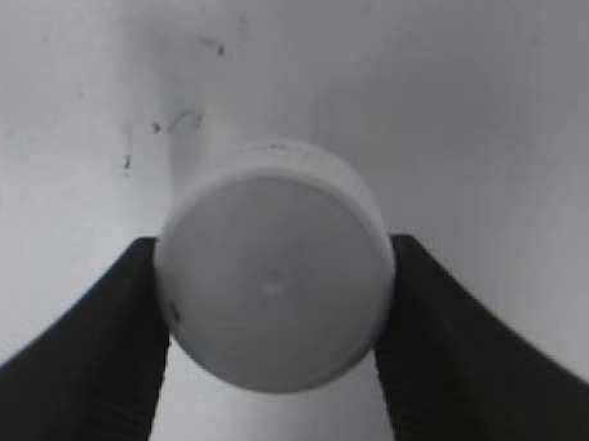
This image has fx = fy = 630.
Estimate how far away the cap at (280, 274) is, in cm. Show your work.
True span ≈ 4.0 cm
Edges: (197, 181), (358, 361)
Span in pixels = √((358 - 197)² + (361 - 181)²) = 241 px
Depth = focal length × true span / span in pixels = 630 × 4.0 / 241 = 10.5 cm
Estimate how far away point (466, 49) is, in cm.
12.4
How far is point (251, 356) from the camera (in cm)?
10.6
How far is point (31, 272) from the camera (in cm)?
14.6
